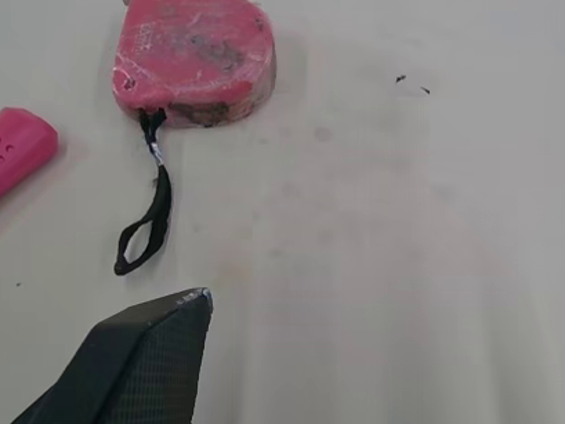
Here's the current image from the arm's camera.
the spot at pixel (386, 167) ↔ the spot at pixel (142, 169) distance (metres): 0.091
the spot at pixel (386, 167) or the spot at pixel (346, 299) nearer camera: spot at pixel (346, 299)
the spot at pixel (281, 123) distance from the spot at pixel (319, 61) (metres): 0.039
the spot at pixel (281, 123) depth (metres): 0.221
